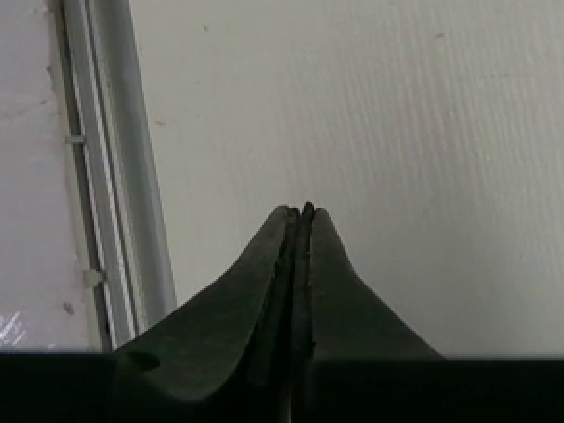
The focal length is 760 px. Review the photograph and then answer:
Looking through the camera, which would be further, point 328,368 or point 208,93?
point 208,93

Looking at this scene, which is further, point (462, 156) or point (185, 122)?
point (185, 122)

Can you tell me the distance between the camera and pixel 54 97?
35.1 cm

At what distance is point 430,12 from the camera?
281 millimetres

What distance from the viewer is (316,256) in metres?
0.116

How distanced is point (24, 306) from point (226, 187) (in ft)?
0.377

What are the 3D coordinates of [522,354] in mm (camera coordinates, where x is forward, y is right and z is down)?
(271, 87, 51)

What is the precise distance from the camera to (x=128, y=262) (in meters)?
0.343

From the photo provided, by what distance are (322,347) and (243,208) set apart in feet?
0.770

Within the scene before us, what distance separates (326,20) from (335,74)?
23 mm

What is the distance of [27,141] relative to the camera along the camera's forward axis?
357mm

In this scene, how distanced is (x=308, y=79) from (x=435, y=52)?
53mm

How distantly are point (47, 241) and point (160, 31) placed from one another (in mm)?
108

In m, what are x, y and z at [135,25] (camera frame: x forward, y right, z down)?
(0.336, -0.065, -0.083)

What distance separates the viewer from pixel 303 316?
9.3cm

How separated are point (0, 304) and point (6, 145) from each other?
0.244ft

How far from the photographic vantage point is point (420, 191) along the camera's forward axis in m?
0.285

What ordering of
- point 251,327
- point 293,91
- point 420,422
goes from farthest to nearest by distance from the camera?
point 293,91 → point 251,327 → point 420,422

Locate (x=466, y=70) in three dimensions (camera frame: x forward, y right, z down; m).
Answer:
(0.276, 0.069, -0.053)

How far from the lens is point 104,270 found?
349mm

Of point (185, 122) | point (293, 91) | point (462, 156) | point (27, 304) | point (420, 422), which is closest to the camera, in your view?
point (420, 422)

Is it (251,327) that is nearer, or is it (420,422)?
(420,422)

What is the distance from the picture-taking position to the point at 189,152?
326 mm
